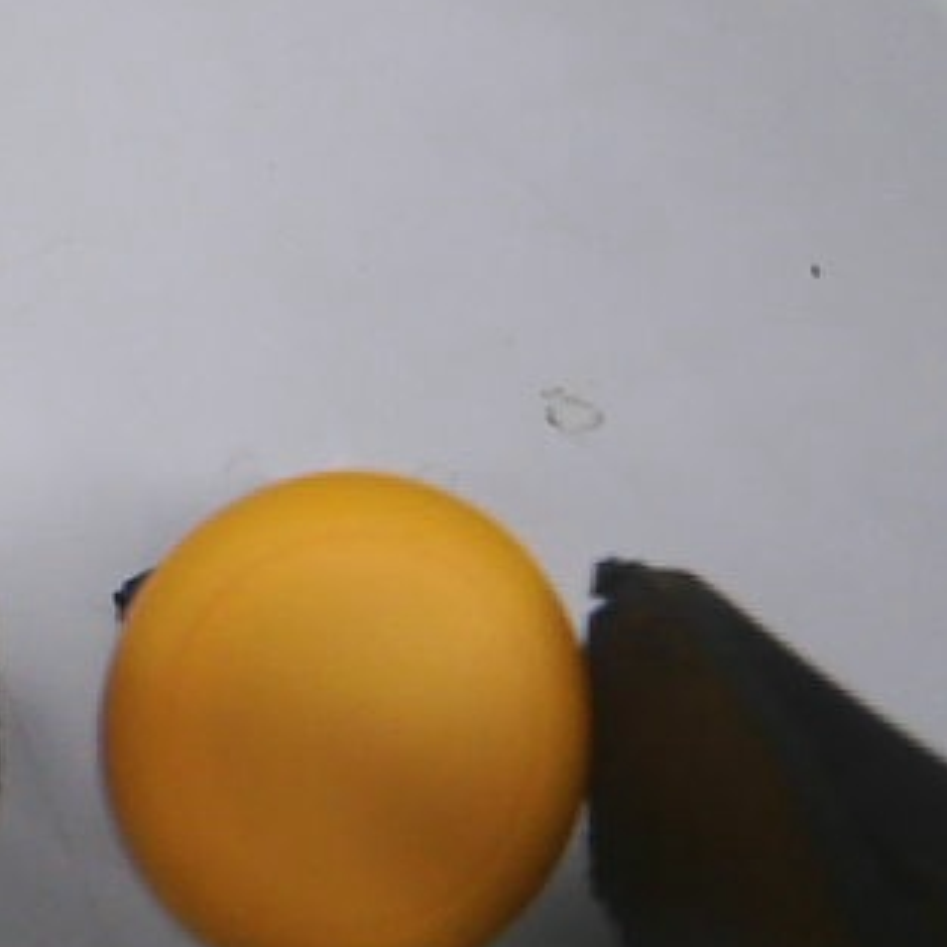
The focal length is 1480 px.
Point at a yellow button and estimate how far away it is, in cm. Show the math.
Location: (349, 685)
Opposite edges: (104, 730), (588, 730)
Size in the image = 588 − 104 = 484 px
Actual size ≈ 3.9 cm
Depth = focal length × actual size / size in the image = 1480 × 3.9 / 484 = 11.9 cm
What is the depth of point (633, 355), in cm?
21.4
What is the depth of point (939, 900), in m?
0.073
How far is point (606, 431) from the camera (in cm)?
21.0
